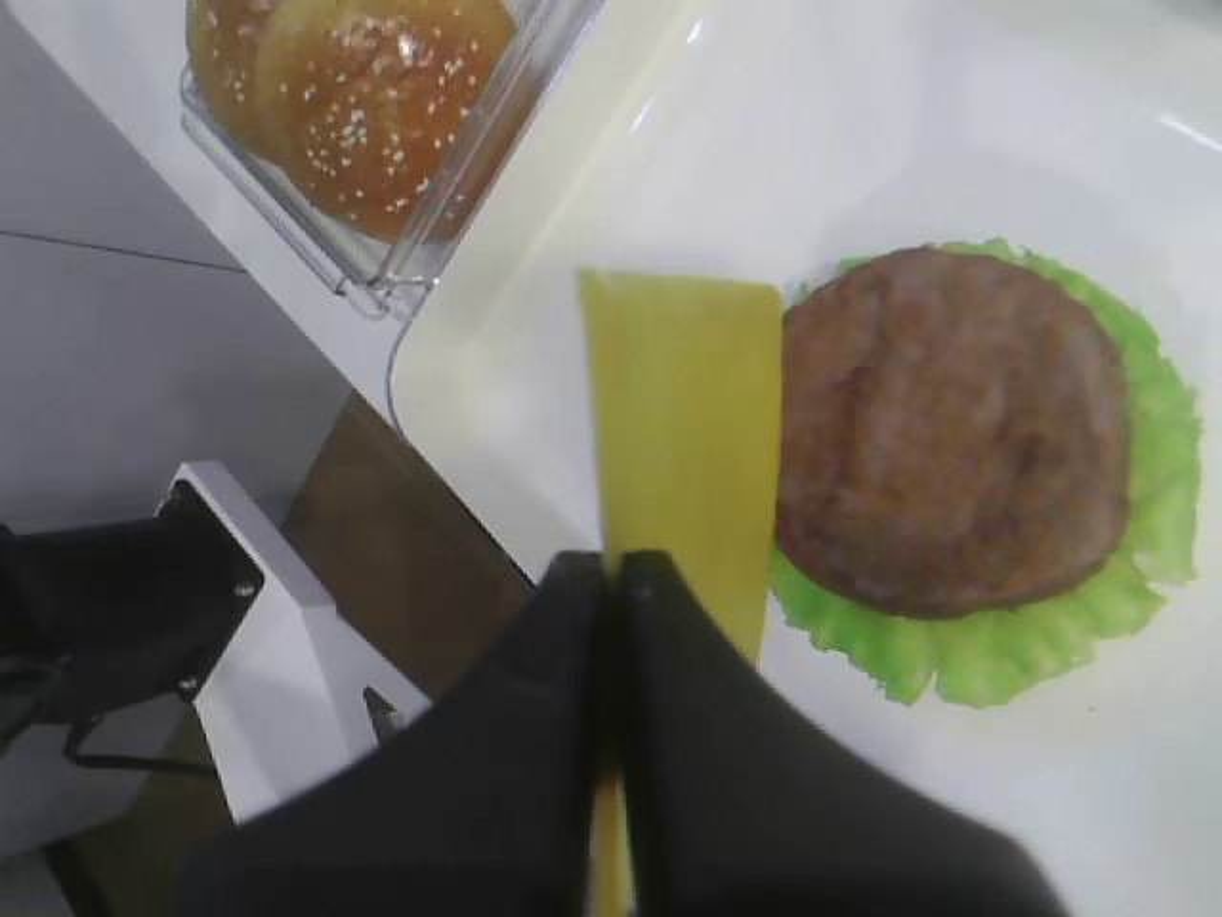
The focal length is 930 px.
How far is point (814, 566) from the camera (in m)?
0.246
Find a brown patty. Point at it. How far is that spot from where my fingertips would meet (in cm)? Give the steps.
Where the fingertips would meet: pixel (612, 620), depth ~ 12.2 cm
Brown patty: pixel (957, 434), depth ~ 22.3 cm
Forward = object depth - fingertip depth = 22.3 - 12.2 = 10.1 cm
Right of the fingertips ~ 8.2 cm
Down from the fingertips ~ -2.4 cm
Distance = sqrt(forward**2 + right**2 + down**2) = sqrt(10.1**2 + 8.2**2 + (-2.4)**2) = 13.2 cm
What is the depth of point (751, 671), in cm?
8.7
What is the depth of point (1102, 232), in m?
0.245
